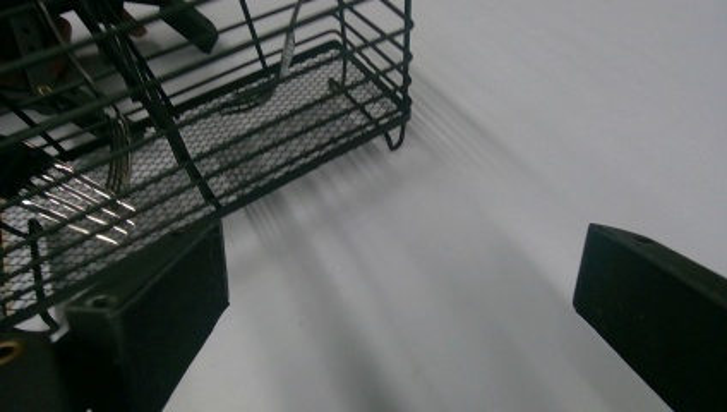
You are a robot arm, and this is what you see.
Who's farther from the camera here, the surface at (x=599, y=93) or the surface at (x=702, y=215)?
Probably the surface at (x=599, y=93).
Please report the distance between the lens and the surface at (x=487, y=347).
I'd say 6.0 inches.
dist the surface at (x=460, y=390) to the surface at (x=599, y=93)?
Best guess: 7.7 inches.
If I'm looking through this camera, how far away is the surface at (x=427, y=38)?
It's roughly 10.6 inches from the lens.
Distance of the surface at (x=460, y=390) from the lens?
5.7 inches or so.
What's the distance from my viewpoint to the surface at (x=55, y=81)?
Somewhere near 7.9 inches.
Give me the range from the camera to the surface at (x=378, y=115).
Looks like 8.8 inches.
Now find how far the surface at (x=55, y=81) is from the surface at (x=427, y=38).
Close to 9.1 inches.
